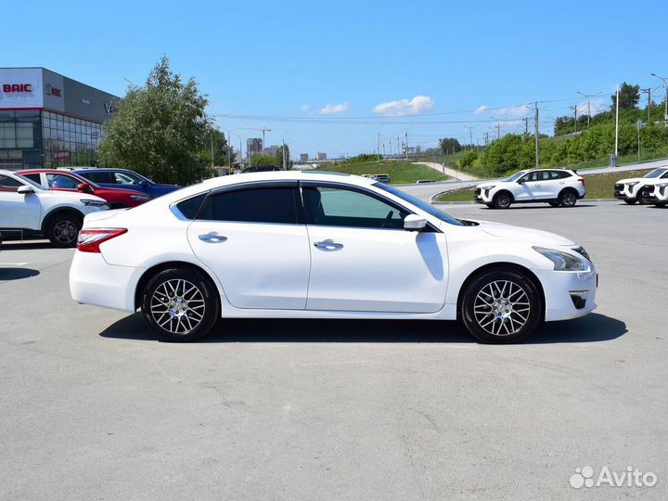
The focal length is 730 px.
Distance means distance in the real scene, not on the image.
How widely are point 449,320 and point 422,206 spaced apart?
1.17m

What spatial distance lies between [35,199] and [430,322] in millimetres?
10572

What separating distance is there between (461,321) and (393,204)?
139 cm

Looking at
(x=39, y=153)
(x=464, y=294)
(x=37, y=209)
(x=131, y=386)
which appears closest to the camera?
(x=131, y=386)

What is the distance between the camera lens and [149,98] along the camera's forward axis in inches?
1726

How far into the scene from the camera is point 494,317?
6.79m

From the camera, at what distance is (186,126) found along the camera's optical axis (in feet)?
147

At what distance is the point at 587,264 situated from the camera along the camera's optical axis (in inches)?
276

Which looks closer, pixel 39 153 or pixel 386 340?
pixel 386 340

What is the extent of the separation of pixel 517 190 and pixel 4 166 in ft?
135

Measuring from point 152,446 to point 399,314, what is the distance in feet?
9.83

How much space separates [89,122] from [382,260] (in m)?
68.6

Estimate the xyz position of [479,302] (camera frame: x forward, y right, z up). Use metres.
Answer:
(6.79, 1.35, -0.49)

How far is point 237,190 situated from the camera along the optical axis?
7129mm

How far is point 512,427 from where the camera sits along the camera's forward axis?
4727 millimetres

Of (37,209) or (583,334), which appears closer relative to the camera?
(583,334)

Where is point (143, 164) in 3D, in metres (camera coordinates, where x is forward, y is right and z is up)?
(44.81, -11.73, 5.28)

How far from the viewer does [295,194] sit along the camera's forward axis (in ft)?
23.1

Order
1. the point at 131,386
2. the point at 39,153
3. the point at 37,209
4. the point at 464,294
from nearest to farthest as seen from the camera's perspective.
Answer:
the point at 131,386
the point at 464,294
the point at 37,209
the point at 39,153

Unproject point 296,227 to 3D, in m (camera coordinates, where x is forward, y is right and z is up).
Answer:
(6.93, -0.36, 0.22)

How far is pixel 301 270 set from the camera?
6.84 meters

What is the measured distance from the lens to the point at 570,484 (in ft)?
12.8

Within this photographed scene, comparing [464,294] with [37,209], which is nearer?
[464,294]
